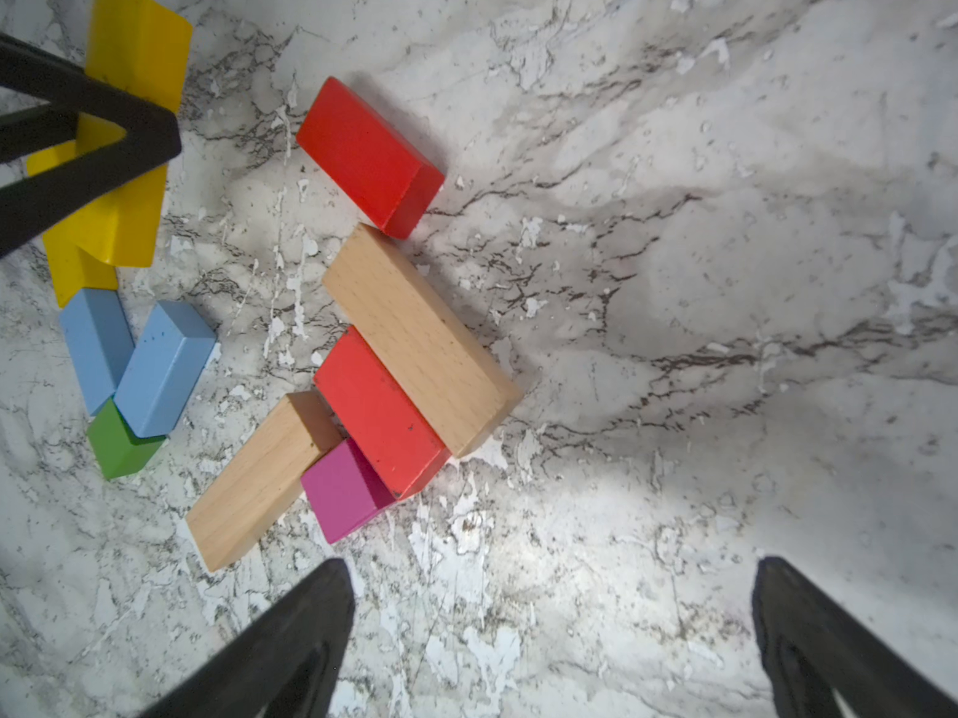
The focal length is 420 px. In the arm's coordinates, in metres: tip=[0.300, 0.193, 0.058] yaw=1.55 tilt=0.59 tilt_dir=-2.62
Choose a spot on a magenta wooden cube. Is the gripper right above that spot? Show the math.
Magenta wooden cube: pixel (348, 495)
Where the gripper would land: (593, 511)
Gap right in the image: about -0.095 m
Gap up in the image: about -0.001 m
Image right, in the arm's axes = (cos(yaw), sin(yaw)) = (cos(1.55), sin(1.55)) = (0.021, 1.000)
Image up, in the arm's axes = (-sin(yaw), cos(yaw)) = (-1.000, 0.021)
Move = gap right * image right + gap up * image up = -0.095 * (0.021, 1.000) + (-0.001) * (-1.000, 0.021) = (-0.001, -0.095) m
Target = tip + move = (0.300, 0.193) + (-0.001, -0.095) = (0.299, 0.098) m
Length of the move = sqrt((-0.001)^2 + (-0.095)^2) = 0.095 m
Lined up (within 0.02 m)? 0.095 >= 0.02, so no
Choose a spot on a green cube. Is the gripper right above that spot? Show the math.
Green cube: pixel (122, 451)
Where the gripper would land: (593, 511)
Gap right in the image: about -0.245 m
Gap up in the image: about 0.004 m
Image right, in the arm's axes = (cos(yaw), sin(yaw)) = (cos(1.55), sin(1.55)) = (0.021, 1.000)
Image up, in the arm's axes = (-sin(yaw), cos(yaw)) = (-1.000, 0.021)
Move = gap right * image right + gap up * image up = -0.245 * (0.021, 1.000) + 0.004 * (-1.000, 0.021) = (-0.009, -0.245) m
Target = tip + move = (0.300, 0.193) + (-0.009, -0.245) = (0.291, -0.052) m
Length of the move = sqrt((-0.009)^2 + (-0.245)^2) = 0.245 m
Lined up (within 0.02 m)? 0.245 >= 0.02, so no
